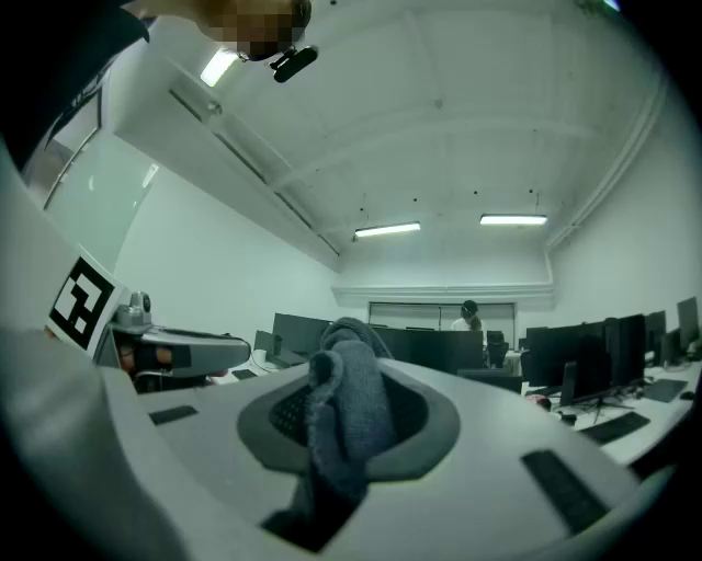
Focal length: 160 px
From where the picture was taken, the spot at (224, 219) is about 7 ft away.
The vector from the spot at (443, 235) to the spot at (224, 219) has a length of 14 ft.
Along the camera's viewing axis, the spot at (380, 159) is 7 ft out.
